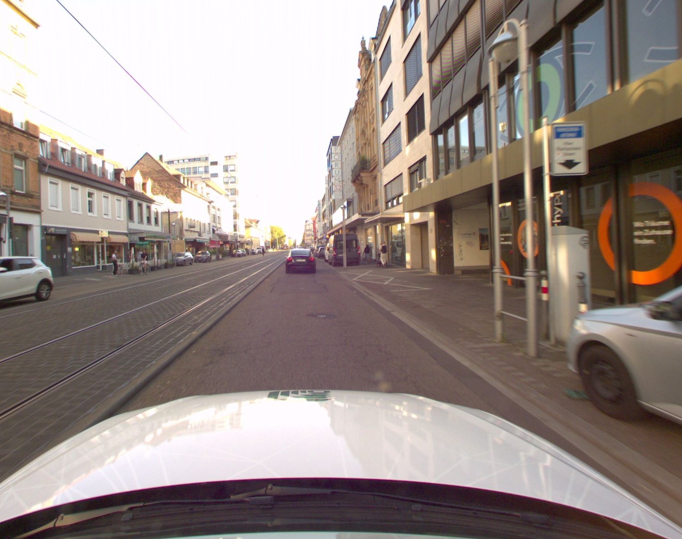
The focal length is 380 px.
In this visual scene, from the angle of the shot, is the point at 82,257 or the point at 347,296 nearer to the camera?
the point at 347,296

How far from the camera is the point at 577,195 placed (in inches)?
386

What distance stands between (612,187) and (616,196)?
0.22 metres

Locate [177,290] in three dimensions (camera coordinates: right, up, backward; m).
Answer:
(-5.89, -0.76, -13.15)

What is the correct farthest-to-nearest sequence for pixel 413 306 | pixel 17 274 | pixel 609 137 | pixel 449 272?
pixel 449 272, pixel 17 274, pixel 413 306, pixel 609 137

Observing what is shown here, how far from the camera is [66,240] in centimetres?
2496

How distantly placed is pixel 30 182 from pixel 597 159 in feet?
91.2

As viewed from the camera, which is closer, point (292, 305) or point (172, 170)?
point (292, 305)

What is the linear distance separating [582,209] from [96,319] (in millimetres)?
11374

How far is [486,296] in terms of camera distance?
34.8ft

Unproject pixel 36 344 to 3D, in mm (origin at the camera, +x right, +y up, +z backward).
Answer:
(-4924, -1213, -5699)

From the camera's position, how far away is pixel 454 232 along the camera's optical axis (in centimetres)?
1870

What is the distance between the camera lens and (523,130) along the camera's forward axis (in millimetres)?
5238

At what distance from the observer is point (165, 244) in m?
45.8

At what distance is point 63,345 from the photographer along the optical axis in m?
5.60

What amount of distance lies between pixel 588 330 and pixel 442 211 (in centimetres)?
1535

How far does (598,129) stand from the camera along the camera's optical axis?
22.0 ft

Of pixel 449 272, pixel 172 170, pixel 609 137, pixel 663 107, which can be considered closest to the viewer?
pixel 663 107

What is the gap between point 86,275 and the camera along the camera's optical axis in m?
25.4

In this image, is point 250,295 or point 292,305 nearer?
point 292,305

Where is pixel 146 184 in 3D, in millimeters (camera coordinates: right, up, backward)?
(-22516, 9661, -41040)

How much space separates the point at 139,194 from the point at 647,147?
40.4 meters

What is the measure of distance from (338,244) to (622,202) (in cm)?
2175
